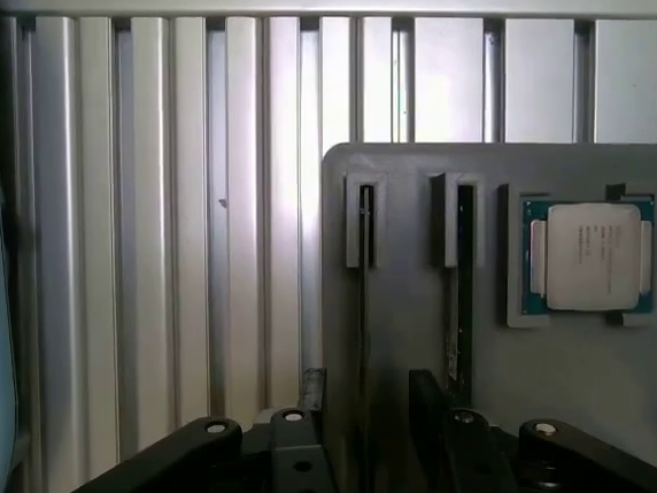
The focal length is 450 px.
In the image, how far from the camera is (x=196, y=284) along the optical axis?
0.647 feet

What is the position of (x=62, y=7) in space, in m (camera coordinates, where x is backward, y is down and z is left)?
(-0.191, -0.102, 0.113)

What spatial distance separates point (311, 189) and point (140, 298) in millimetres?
88

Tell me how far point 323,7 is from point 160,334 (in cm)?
15.8

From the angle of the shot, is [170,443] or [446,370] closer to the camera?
[170,443]

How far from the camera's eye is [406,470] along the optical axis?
19.1 cm

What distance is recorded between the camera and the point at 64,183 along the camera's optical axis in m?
0.195

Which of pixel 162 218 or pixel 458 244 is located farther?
pixel 162 218

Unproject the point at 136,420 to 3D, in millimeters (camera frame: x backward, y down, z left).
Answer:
(-198, 76, 84)

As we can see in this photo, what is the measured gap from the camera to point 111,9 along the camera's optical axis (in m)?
0.191

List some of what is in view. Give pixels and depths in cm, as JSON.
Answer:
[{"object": "holder", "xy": [564, 388], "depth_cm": 19.0}, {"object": "ram", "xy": [463, 298], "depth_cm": 16.7}, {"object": "processor", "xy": [588, 256], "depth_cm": 17.5}, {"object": "worktop", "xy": [140, 252], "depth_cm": 19.6}]

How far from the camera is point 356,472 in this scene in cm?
18.9

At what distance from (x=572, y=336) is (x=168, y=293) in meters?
0.174

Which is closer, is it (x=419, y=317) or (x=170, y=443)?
(x=170, y=443)

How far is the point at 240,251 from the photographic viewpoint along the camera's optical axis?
0.197m

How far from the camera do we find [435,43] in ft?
0.631

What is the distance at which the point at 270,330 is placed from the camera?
0.198 metres

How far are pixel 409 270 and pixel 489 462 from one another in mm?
108
